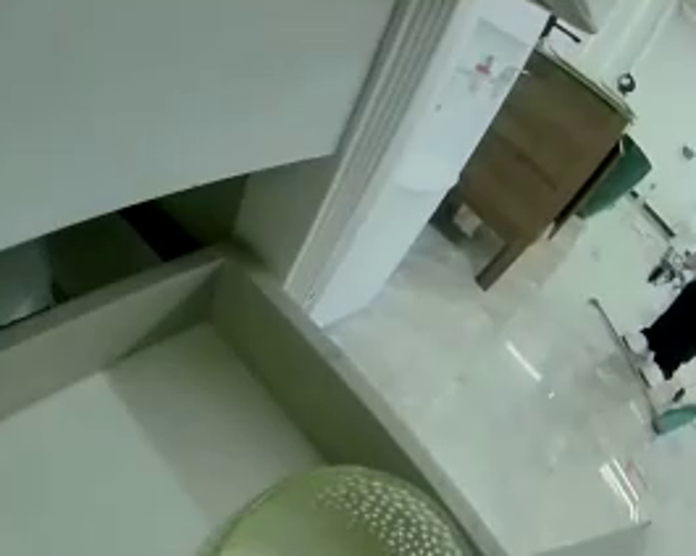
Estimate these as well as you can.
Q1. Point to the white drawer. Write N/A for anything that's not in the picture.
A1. (45, 481)

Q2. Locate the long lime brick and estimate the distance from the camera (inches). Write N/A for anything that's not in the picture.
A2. N/A

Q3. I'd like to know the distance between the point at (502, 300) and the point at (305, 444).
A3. Measured in 3D, the distance from the point at (502, 300) to the point at (305, 444) is 60.0 inches.

